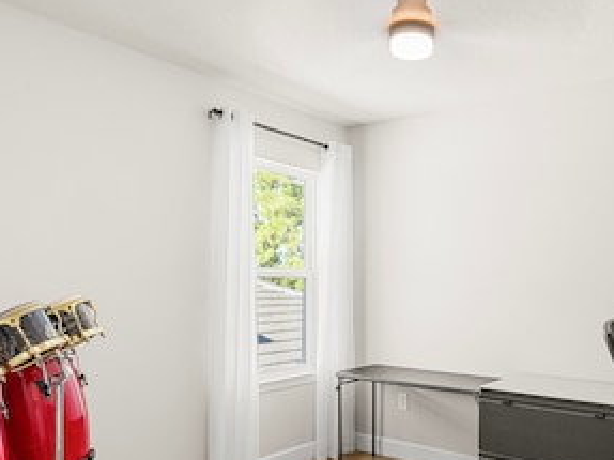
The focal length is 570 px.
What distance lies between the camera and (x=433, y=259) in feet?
13.2

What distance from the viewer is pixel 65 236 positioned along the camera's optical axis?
3033 millimetres

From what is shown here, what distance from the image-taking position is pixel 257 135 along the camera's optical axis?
3.90 m

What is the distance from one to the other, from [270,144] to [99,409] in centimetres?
191

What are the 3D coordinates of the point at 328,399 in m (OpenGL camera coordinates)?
(0.18, -1.22, -4.06)

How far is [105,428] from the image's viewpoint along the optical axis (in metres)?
3.07

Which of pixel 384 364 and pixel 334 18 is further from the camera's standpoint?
pixel 384 364

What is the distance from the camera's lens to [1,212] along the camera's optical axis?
2.84 m

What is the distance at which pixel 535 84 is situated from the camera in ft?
11.2

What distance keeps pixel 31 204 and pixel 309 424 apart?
2293 mm

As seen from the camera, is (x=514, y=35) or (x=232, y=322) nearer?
(x=514, y=35)

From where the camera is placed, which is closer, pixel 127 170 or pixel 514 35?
pixel 514 35

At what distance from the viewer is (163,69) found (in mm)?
3455

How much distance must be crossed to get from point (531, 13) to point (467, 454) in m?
2.76

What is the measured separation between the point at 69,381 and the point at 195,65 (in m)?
1.94

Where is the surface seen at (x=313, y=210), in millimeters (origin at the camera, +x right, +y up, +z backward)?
(85, 133, -4279)

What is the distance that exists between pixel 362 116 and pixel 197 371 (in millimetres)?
2141

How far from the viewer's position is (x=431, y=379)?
366cm

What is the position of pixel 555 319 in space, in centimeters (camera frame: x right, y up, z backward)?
(157, -57, -335)

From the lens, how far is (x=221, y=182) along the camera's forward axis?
11.6 feet

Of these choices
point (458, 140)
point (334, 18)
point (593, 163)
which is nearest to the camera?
point (334, 18)

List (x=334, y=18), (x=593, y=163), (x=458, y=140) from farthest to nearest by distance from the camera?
(x=458, y=140) > (x=593, y=163) > (x=334, y=18)

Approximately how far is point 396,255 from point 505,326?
3.33ft
